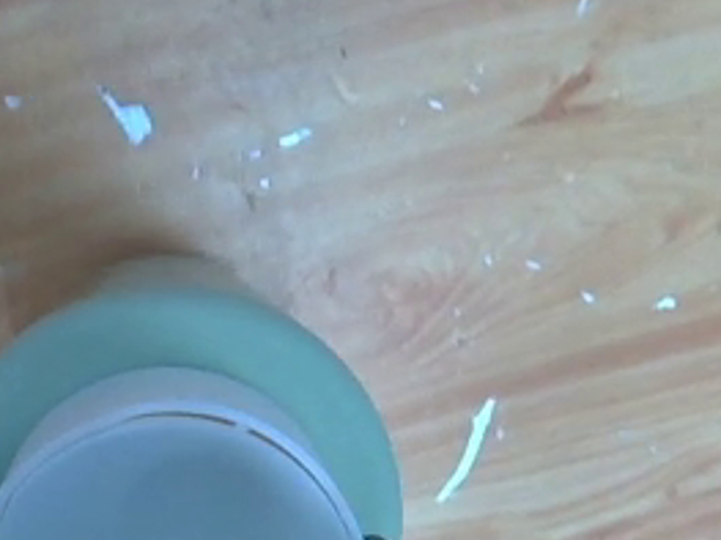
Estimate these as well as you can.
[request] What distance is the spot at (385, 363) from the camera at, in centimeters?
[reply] 30.2 centimeters
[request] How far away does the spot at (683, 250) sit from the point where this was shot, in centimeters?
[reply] 33.0 centimeters
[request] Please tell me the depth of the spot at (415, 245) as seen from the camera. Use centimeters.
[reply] 29.7 centimeters
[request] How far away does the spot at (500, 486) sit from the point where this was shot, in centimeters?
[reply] 32.6 centimeters
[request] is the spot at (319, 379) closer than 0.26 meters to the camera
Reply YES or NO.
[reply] YES
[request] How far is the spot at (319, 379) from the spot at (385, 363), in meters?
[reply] 0.150 meters
